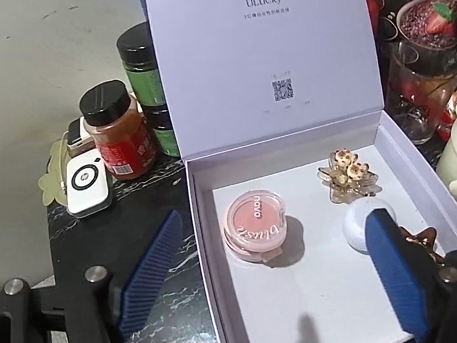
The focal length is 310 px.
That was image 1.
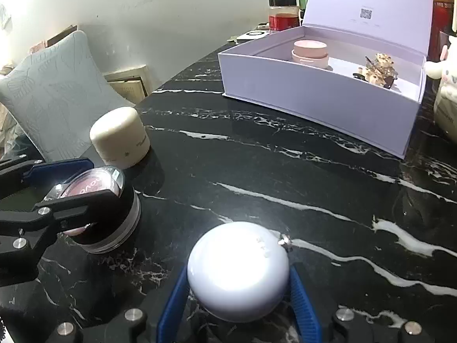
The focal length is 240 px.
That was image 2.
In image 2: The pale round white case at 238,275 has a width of 4.4cm.
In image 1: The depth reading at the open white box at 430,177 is 27.0cm.
